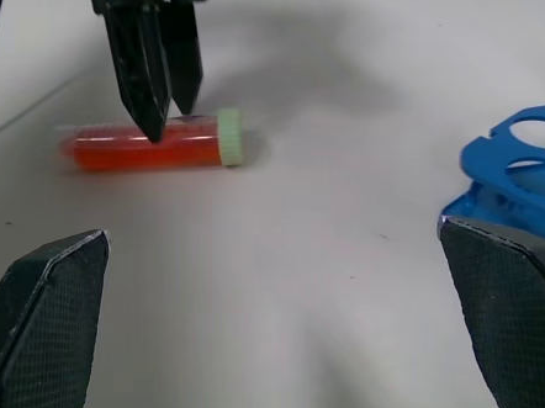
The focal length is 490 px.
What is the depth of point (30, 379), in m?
0.063
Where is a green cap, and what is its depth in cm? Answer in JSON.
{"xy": [229, 121], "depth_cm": 27.8}
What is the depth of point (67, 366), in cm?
7.5
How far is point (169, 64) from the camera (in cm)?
29.6
